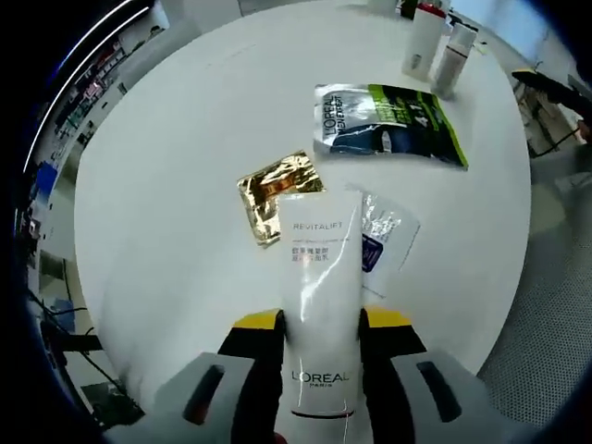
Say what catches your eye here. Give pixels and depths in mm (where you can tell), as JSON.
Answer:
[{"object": "round white table", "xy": [175, 166], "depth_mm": 169}, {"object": "gold foil sachet", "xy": [274, 192], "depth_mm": 150}, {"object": "clear sachet", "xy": [385, 237]}]

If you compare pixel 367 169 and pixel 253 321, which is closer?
pixel 253 321

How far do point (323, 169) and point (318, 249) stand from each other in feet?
0.22

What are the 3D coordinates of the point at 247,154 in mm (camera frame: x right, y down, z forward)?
(-62, -67, 164)

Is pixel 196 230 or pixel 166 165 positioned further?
pixel 166 165

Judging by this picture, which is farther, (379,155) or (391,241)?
(379,155)

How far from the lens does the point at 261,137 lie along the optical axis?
6.68 inches

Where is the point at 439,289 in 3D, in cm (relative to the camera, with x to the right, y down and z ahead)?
(9.5, 4.7, 12.2)

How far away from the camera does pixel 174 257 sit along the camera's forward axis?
0.458 feet

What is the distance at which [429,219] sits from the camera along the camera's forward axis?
0.14 meters

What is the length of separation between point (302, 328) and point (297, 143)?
5.84 inches

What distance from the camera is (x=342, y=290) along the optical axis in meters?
0.11

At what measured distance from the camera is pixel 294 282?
0.394 feet

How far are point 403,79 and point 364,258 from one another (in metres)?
0.26

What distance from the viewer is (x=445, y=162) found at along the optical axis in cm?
15.2

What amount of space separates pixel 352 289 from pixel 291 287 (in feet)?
0.13

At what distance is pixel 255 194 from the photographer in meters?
0.15

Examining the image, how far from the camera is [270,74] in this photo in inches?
8.20
